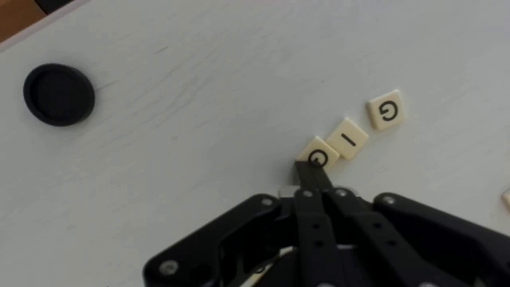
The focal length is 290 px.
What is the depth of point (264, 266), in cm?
11.8
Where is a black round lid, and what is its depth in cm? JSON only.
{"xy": [59, 95], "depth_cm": 14.9}
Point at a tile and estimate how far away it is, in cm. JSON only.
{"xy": [317, 155], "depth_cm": 17.1}
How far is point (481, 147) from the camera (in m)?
0.181
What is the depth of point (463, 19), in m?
0.163
